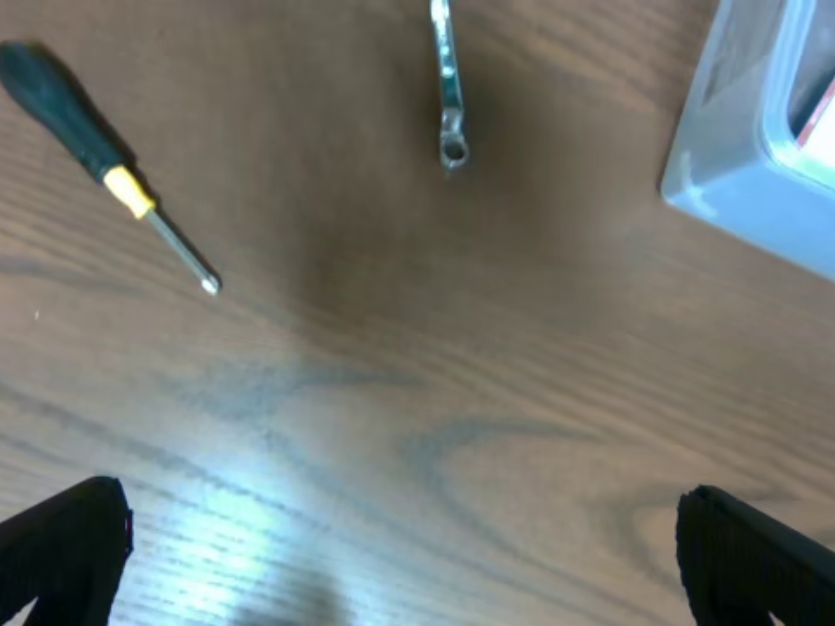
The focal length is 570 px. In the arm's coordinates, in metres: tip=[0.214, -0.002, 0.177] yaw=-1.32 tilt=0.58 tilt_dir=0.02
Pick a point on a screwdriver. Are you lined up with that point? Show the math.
Screwdriver: at (37, 79)
Going straight down, the gripper lands at: (345, 422)
Gap right in the picture ≈ -0.147 m
Gap up in the picture ≈ 0.156 m
Picture right, in the arm's axes = (cos(yaw), sin(yaw)) = (cos(-1.32), sin(-1.32)) = (0.248, -0.969)
Picture up, in the arm's axes = (-sin(yaw), cos(yaw)) = (0.969, 0.248)
Move = gap right * picture right + gap up * picture up = -0.147 * (0.248, -0.969) + 0.156 * (0.969, 0.248) = (0.115, 0.181) m
New position = tip + move = (0.214, -0.002) + (0.115, 0.181) = (0.329, 0.179) m
Length of the move = sqrt(0.115^2 + 0.181^2) = 0.214 m
Lined up (within 0.02 m)? 0.214 >= 0.02, so no
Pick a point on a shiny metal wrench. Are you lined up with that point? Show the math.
Shiny metal wrench: at (454, 145)
Going straight down, the gripper lands at: (345, 422)
Gap right in the picture ≈ 0.053 m
Gap up in the picture ≈ 0.143 m
Picture right, in the arm's axes = (cos(yaw), sin(yaw)) = (cos(-1.32), sin(-1.32)) = (0.248, -0.969)
Picture up, in the arm's axes = (-sin(yaw), cos(yaw)) = (0.969, 0.248)
Move = gap right * picture right + gap up * picture up = 0.053 * (0.248, -0.969) + 0.143 * (0.969, 0.248) = (0.152, -0.016) m
New position = tip + move = (0.214, -0.002) + (0.152, -0.016) = (0.366, -0.018) m
Length of the move = sqrt(0.152^2 + (-0.016)^2) = 0.153 m
Lined up (within 0.02 m)? 0.153 >= 0.02, so no
